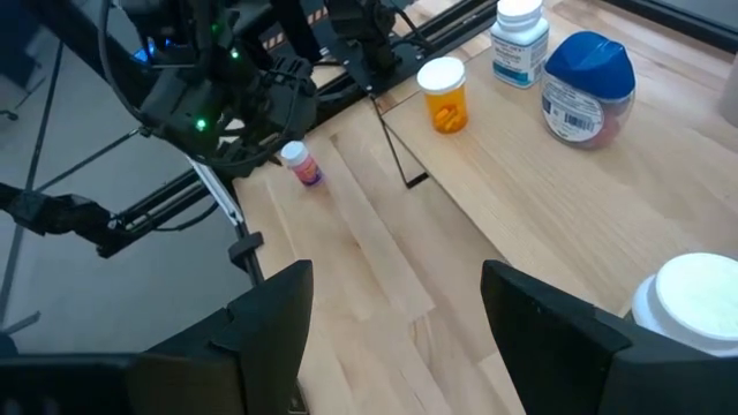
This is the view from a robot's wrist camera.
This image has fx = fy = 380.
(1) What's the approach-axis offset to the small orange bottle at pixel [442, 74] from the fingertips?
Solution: Roughly 282 millimetres ahead of the tips.
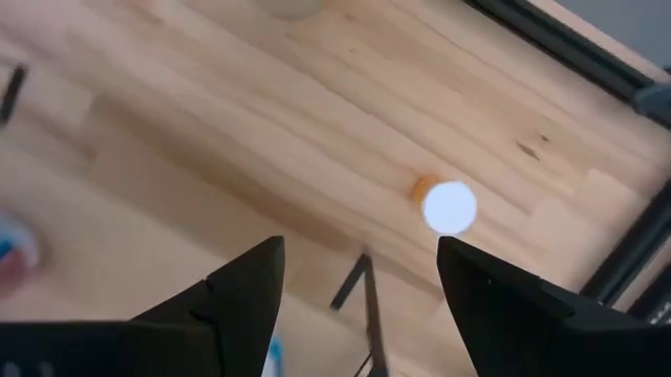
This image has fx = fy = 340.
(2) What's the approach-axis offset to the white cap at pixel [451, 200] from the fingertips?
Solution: Roughly 164 millimetres ahead of the tips.
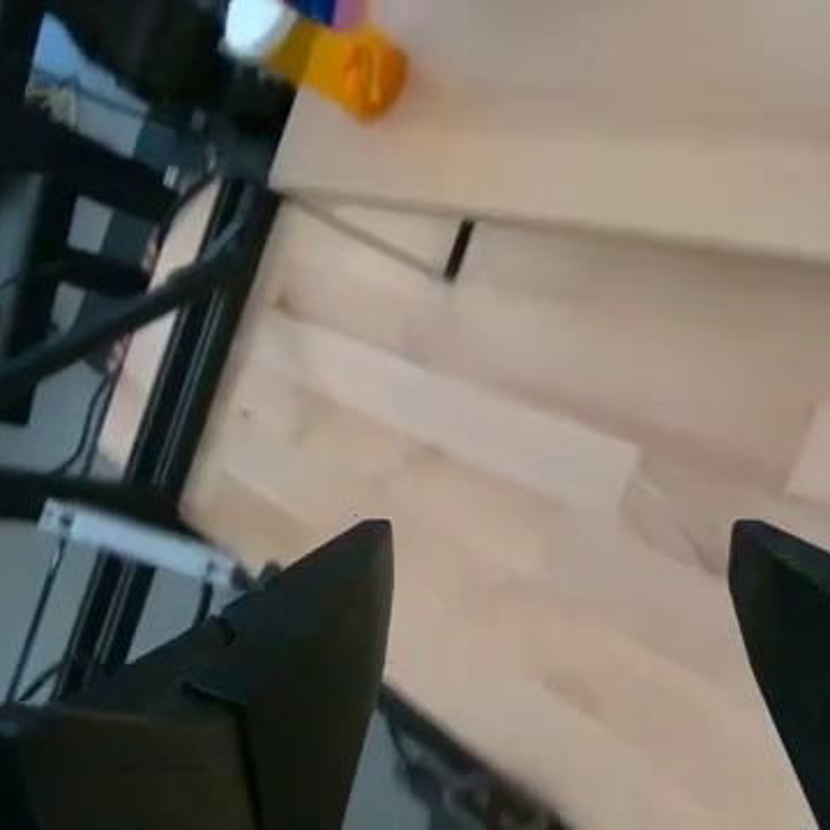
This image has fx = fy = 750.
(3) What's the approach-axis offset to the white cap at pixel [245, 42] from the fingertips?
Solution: Roughly 236 millimetres ahead of the tips.
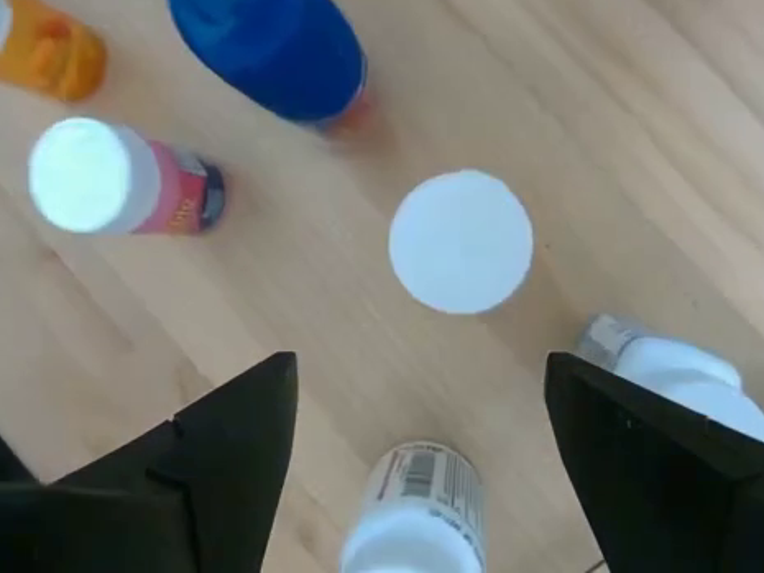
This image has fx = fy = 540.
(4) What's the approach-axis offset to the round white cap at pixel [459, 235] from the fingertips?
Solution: Roughly 69 millimetres ahead of the tips.
